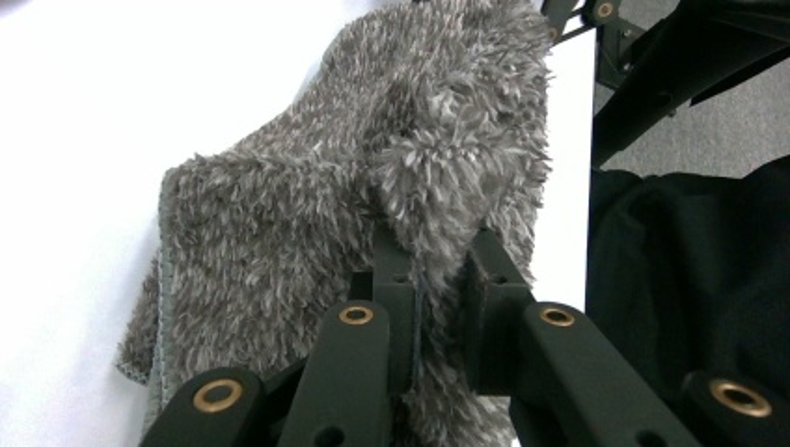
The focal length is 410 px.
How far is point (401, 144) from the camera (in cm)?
9.3
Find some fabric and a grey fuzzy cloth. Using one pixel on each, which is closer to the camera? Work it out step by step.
Fabric: pixel (690, 246), depth ≈ 29.0 cm
Grey fuzzy cloth: pixel (405, 144), depth ≈ 9.2 cm
Depths: 9.2 < 29.0
Closer: grey fuzzy cloth
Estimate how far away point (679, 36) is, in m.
0.354
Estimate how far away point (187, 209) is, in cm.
10.6
